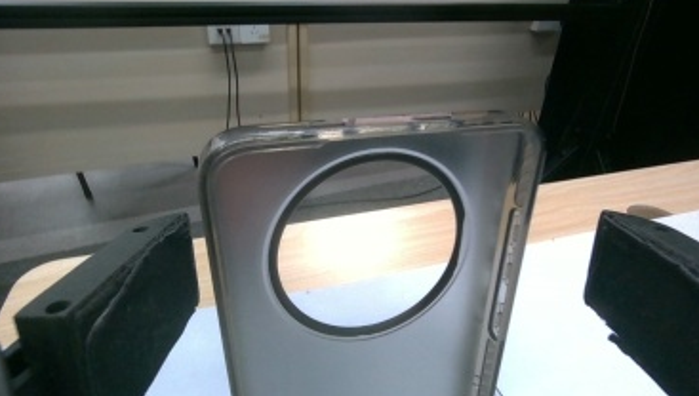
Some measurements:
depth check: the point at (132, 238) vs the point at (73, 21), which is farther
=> the point at (73, 21)
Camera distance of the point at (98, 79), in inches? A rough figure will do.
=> 44 in
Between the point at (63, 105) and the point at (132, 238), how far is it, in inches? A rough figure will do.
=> 51 in
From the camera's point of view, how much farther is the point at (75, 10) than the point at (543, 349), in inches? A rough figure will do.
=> 19 in
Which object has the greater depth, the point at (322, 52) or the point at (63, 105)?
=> the point at (322, 52)
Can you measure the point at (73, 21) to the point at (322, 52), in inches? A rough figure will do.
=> 29 in
